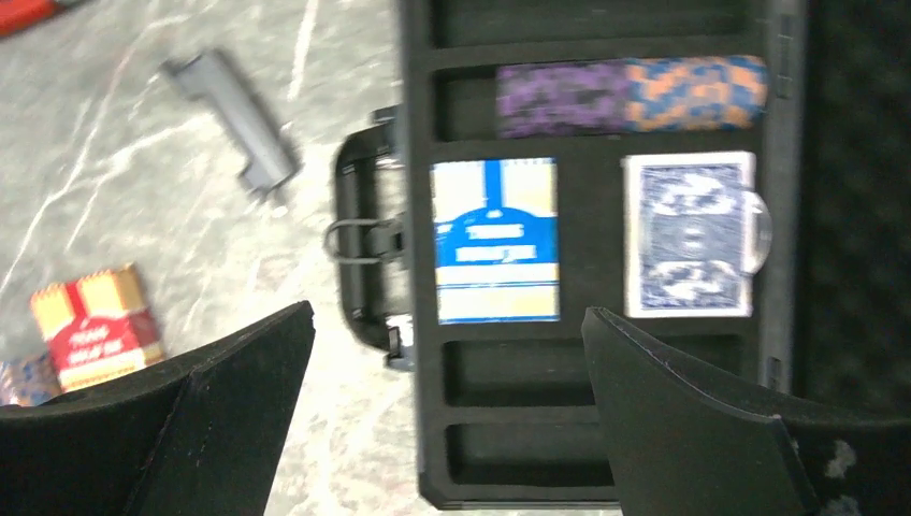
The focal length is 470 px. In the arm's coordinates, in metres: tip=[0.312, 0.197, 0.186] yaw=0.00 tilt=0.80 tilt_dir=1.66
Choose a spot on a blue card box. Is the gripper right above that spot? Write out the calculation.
Blue card box: pixel (495, 239)
Going straight down, the gripper lands at: (472, 273)
Gap right in the image: about 0.013 m
Gap up in the image: about 0.020 m
Image right, in the arm's axes = (cos(yaw), sin(yaw)) = (cos(0.00), sin(0.00)) = (1.000, 0.000)
Image up, in the arm's axes = (-sin(yaw), cos(yaw)) = (0.000, 1.000)
Move = gap right * image right + gap up * image up = 0.013 * (1.000, 0.000) + 0.020 * (0.000, 1.000) = (0.013, 0.020) m
Target = tip + move = (0.312, 0.197) + (0.013, 0.020) = (0.325, 0.217) m
Distance to move = sqrt(0.013^2 + 0.020^2) = 0.024 m
Lined up (within 0.02 m)? 0.024 >= 0.02, so no
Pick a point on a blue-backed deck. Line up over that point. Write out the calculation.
Blue-backed deck: pixel (688, 233)
Going straight down, the gripper lands at: (472, 273)
Gap right in the image: about 0.118 m
Gap up in the image: about 0.023 m
Image right, in the arm's axes = (cos(yaw), sin(yaw)) = (cos(0.00), sin(0.00)) = (1.000, 0.000)
Image up, in the arm's axes = (-sin(yaw), cos(yaw)) = (0.000, 1.000)
Move = gap right * image right + gap up * image up = 0.118 * (1.000, 0.000) + 0.023 * (0.000, 1.000) = (0.118, 0.023) m
Target = tip + move = (0.312, 0.197) + (0.118, 0.023) = (0.430, 0.220) m
Distance to move = sqrt(0.118^2 + 0.023^2) = 0.120 m
Lined up to begin with (within 0.02 m)? 0.120 >= 0.02, so no
